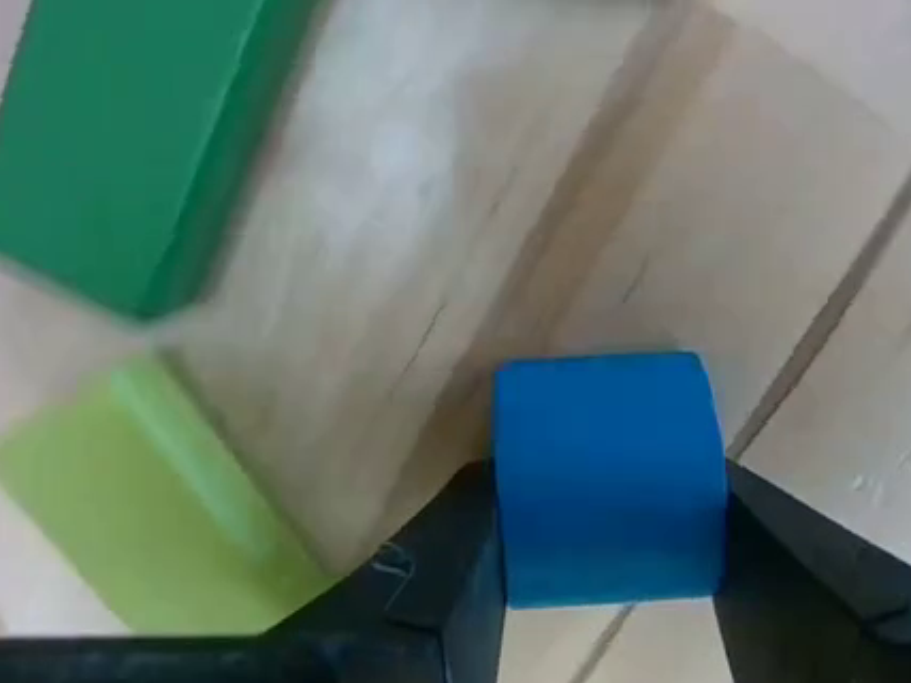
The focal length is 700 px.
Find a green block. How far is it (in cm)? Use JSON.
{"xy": [150, 73], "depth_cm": 8.1}
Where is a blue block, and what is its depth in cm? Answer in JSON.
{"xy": [609, 451], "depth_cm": 9.2}
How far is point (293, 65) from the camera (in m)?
0.091
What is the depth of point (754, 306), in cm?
10.5
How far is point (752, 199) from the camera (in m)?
0.100
